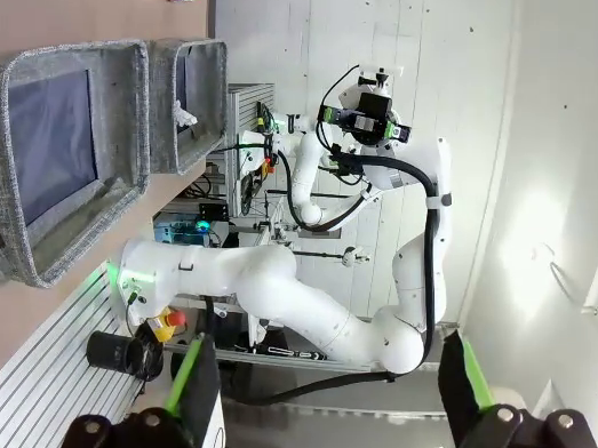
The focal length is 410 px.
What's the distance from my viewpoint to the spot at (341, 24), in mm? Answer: 3137
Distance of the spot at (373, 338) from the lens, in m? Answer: 0.869
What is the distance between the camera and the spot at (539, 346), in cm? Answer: 239.4
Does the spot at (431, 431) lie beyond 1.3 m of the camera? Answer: Yes
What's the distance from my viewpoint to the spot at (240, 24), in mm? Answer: 3278
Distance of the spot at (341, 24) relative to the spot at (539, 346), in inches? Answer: 113.3
